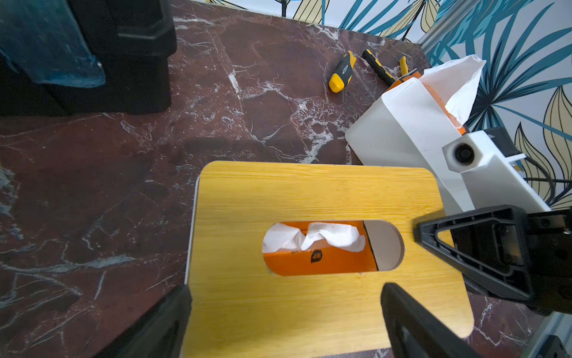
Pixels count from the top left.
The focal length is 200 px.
- farthest of the spot at (x=241, y=25) and the orange pack near (x=325, y=263): the spot at (x=241, y=25)
- foreground pick, the spot at (x=390, y=96) vs the spot at (x=293, y=241): the spot at (x=293, y=241)
- the spot at (x=204, y=214)/the spot at (x=301, y=182) farther from lens: the spot at (x=301, y=182)
- the spot at (x=444, y=262) observed depth: 0.160 m
- 3D distance between the orange pack near (x=325, y=263) and the spot at (x=444, y=262): 0.094 m
- the spot at (x=161, y=296) distance from viewpoint: 0.196 m
